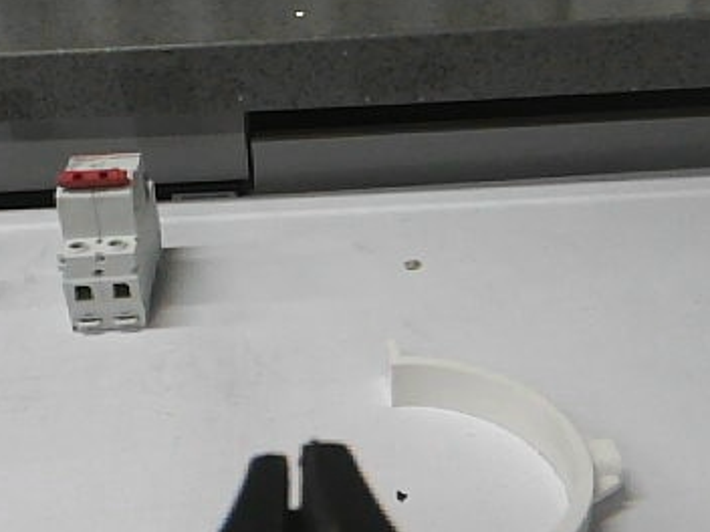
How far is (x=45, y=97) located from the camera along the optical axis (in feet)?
1.773

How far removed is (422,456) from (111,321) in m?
0.165

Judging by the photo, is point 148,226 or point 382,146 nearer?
point 148,226

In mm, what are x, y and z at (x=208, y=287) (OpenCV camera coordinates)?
(-74, 11, 498)

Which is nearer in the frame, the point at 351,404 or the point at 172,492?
the point at 172,492

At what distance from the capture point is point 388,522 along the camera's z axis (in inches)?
3.69

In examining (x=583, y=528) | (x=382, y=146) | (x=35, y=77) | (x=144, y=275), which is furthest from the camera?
(x=382, y=146)

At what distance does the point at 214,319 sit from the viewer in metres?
0.472

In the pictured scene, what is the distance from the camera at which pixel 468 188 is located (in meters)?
0.588

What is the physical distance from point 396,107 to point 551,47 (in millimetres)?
101

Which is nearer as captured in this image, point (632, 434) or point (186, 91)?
point (632, 434)

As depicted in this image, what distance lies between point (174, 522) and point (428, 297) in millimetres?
182

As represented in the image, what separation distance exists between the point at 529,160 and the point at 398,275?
14.3 centimetres

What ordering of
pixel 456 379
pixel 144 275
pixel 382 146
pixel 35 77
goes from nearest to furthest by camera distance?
pixel 456 379 < pixel 144 275 < pixel 35 77 < pixel 382 146

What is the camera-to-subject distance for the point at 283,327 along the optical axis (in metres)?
0.466

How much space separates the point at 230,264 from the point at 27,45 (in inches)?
6.69

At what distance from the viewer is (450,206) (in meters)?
0.568

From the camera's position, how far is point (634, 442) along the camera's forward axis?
0.391m

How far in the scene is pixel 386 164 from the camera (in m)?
0.595

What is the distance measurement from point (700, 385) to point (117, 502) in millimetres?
240

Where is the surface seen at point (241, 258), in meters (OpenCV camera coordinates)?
(-0.061, -0.004, 0.524)

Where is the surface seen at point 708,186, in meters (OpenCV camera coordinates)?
(0.201, -0.045, 0.582)

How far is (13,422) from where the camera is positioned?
16.05 inches
